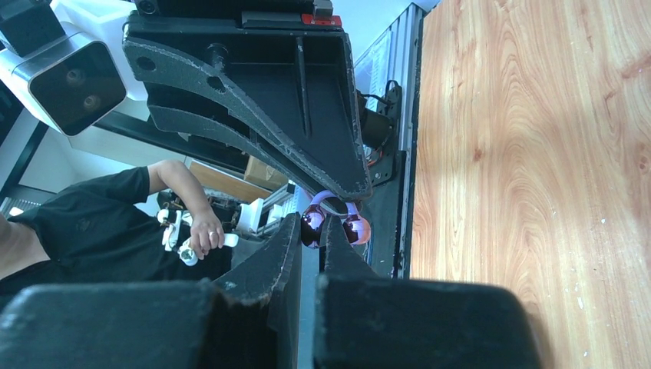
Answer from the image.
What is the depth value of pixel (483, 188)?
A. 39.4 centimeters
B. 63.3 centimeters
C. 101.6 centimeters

A. 39.4 centimeters

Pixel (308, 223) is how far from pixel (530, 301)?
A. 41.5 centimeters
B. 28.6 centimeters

B. 28.6 centimeters

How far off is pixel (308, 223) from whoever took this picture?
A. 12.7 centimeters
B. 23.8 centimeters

A. 12.7 centimeters

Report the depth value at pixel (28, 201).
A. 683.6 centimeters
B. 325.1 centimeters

B. 325.1 centimeters

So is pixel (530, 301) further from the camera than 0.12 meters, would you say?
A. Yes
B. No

A. Yes

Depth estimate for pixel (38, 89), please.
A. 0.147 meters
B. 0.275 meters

A. 0.147 meters

